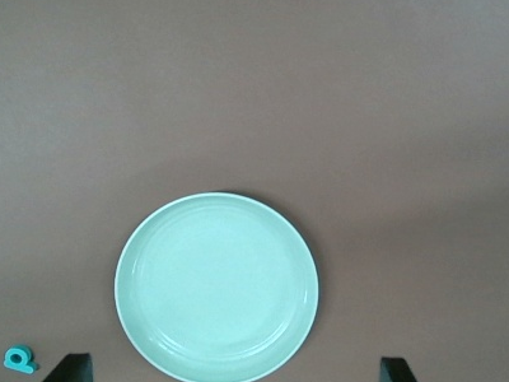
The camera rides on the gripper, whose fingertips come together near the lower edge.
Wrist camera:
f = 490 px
the plate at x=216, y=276 left-right relation to gripper	Left.
